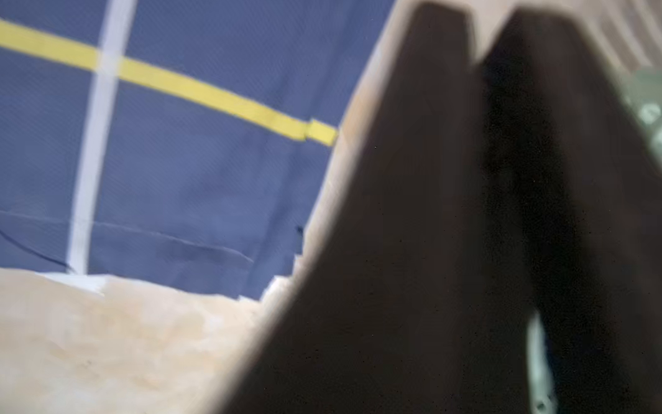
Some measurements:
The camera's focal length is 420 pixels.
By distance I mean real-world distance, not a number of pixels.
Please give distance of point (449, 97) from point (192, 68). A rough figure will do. 18 cm
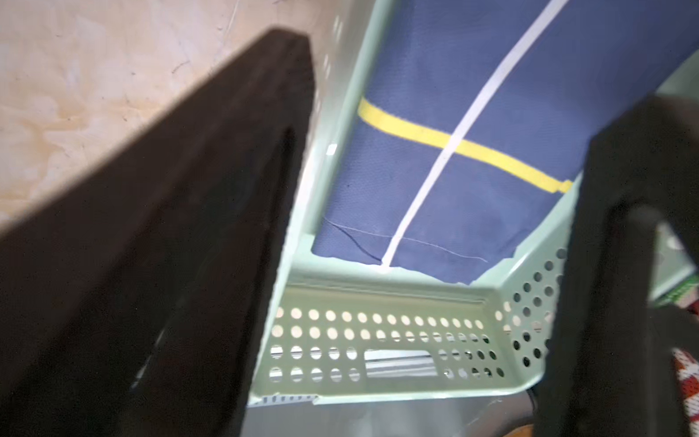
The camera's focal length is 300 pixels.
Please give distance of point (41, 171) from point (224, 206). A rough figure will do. 18 cm
